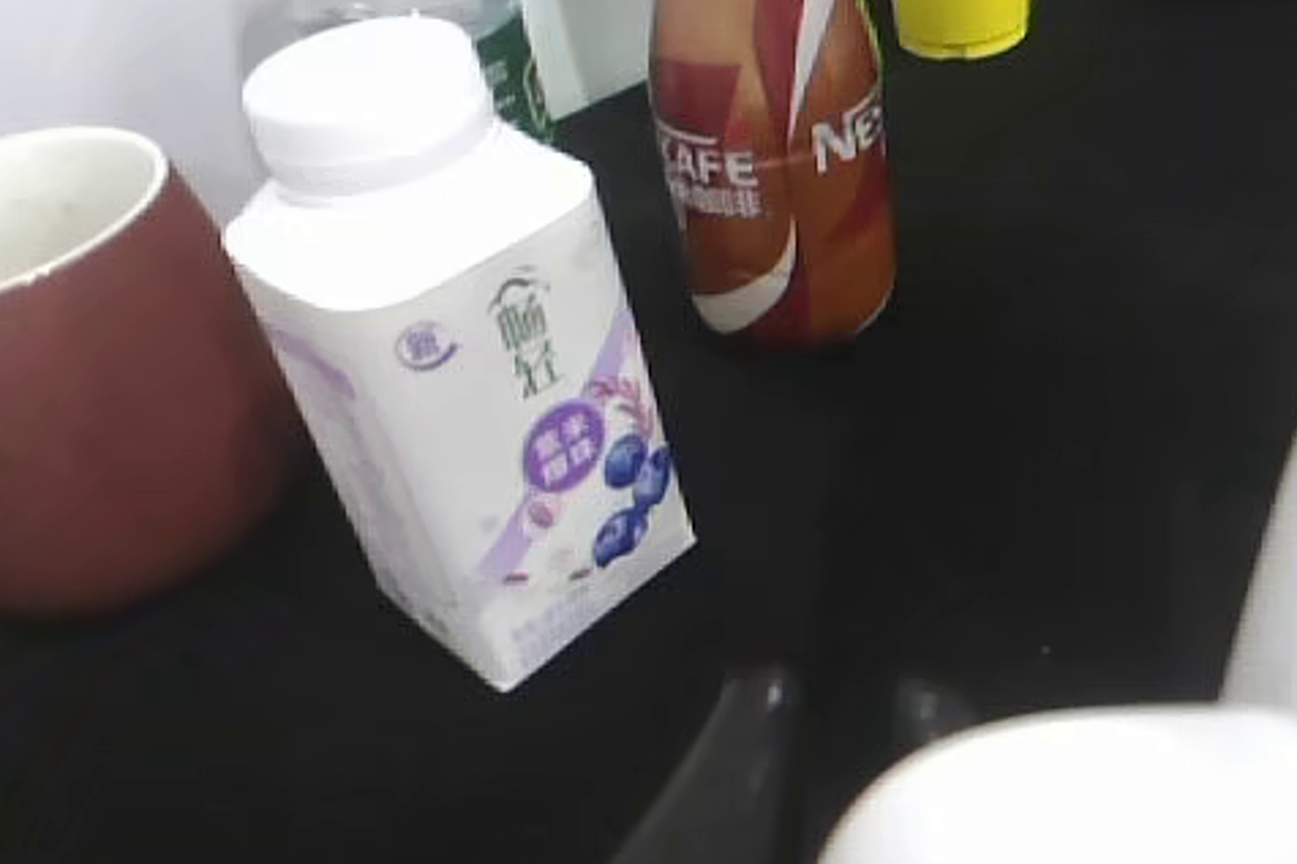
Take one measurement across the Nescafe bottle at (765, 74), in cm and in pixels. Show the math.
True size ≈ 5.7 cm
Opposite edges: (648, 84), (882, 65)
Size in the image = √((882 - 648)² + (84 - 65)²) = 235 px
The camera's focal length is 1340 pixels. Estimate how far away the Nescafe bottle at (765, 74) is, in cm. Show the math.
Depth = focal length · true size / size in the image = 1340 · 5.7 / 235 = 32.5 cm
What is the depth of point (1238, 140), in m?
0.41
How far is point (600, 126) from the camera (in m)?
0.47
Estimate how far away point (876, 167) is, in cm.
33.5
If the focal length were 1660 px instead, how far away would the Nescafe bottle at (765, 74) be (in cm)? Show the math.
Depth = focal length · true size / size in the image = 1660 · 5.7 / 235 = 40.3 cm
